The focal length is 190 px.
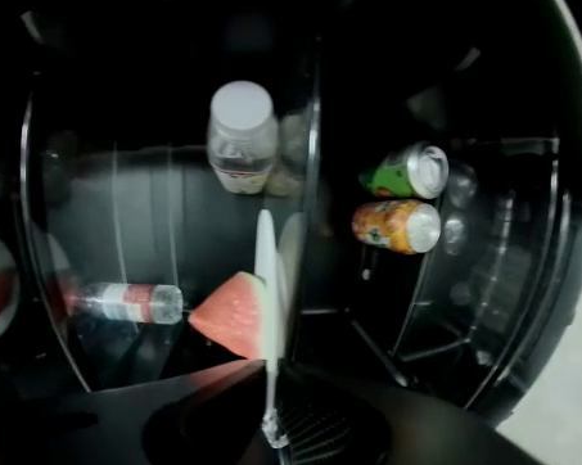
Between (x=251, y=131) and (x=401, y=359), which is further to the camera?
(x=401, y=359)

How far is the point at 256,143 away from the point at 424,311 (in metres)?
0.301

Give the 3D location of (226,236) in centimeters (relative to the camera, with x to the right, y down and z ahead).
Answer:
(-9.9, 0.6, 28.9)

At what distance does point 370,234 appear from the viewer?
0.257 meters

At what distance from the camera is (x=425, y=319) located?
24.5 centimetres

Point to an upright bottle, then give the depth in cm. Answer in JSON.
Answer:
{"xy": [240, 141], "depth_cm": 13.3}

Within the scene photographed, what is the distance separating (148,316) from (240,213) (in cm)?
22.2

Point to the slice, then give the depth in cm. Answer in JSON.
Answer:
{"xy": [233, 314], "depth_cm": 12.9}

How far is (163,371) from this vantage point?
0.179m

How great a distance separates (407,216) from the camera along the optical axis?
205 mm

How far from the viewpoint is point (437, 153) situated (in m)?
0.191

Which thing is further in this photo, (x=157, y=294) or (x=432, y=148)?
(x=157, y=294)

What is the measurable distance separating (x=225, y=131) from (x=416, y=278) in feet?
0.901

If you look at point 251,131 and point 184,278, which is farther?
point 184,278

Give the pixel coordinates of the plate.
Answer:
(269, 279)

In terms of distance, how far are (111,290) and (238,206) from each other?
0.838 ft

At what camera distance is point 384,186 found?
24.3 centimetres

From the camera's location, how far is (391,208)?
0.744 ft

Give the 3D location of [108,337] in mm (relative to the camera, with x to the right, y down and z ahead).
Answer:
(-303, 163, 212)

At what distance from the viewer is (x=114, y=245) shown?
0.831 feet
